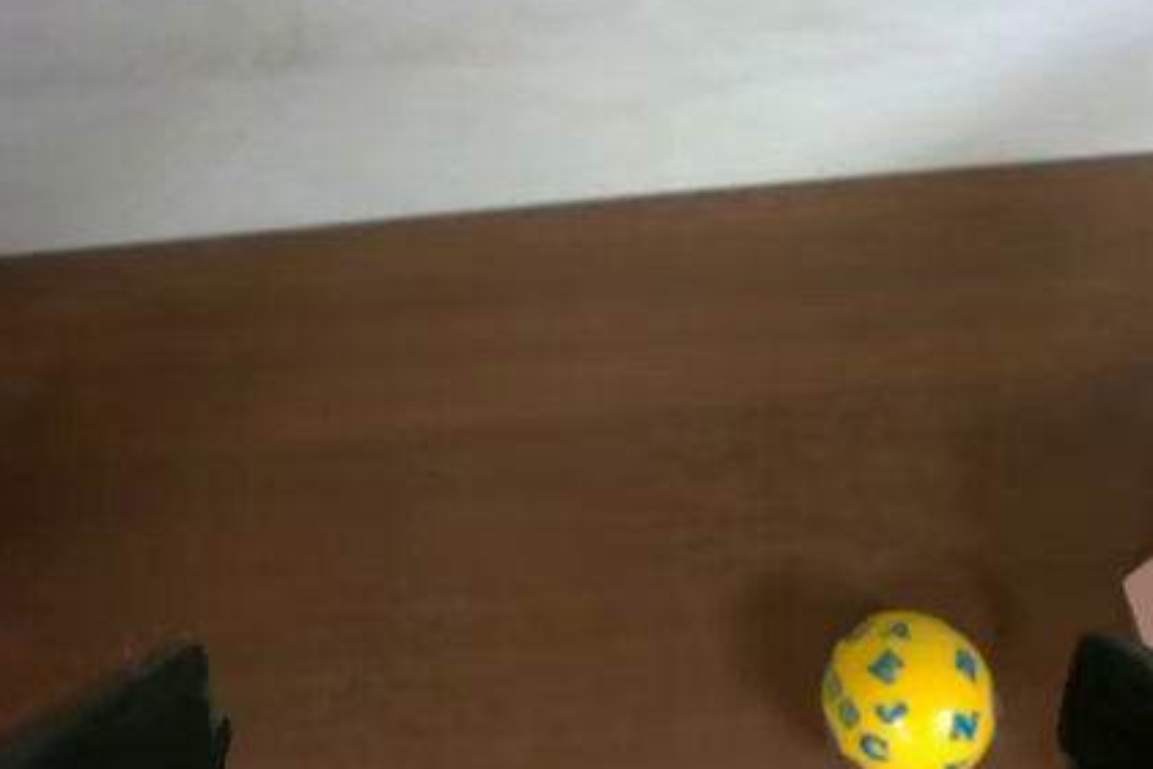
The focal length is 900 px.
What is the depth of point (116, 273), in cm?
54.1
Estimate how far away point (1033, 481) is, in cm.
44.3
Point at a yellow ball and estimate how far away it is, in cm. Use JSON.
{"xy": [907, 693], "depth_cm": 33.2}
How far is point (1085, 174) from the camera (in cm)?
55.3
